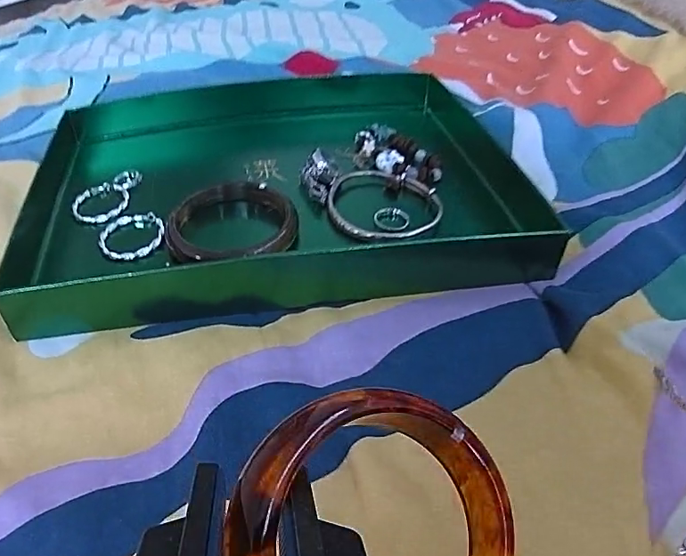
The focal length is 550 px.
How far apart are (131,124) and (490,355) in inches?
12.64

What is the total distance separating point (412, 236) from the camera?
1.015 ft

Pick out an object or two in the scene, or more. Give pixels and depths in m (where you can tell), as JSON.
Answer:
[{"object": "amber tortoiseshell bangle", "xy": [484, 513]}, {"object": "green tray", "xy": [283, 286], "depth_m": 0.263}]

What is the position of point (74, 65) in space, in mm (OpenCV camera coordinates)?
(-295, -254, 542)

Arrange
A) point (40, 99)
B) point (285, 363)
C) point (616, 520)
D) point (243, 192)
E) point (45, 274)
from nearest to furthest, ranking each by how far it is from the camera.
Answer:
point (616, 520) → point (285, 363) → point (45, 274) → point (243, 192) → point (40, 99)

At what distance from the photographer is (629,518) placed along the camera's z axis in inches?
7.53

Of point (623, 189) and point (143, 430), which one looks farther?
point (623, 189)

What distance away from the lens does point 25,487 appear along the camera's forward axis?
0.19m

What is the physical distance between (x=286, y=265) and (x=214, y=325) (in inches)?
1.80

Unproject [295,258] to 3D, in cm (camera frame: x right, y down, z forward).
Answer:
(-2.2, -0.9, 25.3)

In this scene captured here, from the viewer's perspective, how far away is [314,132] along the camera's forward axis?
16.08 inches

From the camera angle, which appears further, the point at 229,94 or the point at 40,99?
the point at 40,99

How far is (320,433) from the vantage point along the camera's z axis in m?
0.12

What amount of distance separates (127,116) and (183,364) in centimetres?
25.2

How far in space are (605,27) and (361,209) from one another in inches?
14.22

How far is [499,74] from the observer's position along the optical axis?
477 mm

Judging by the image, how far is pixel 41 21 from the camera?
2.554 ft

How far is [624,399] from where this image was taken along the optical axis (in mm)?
235
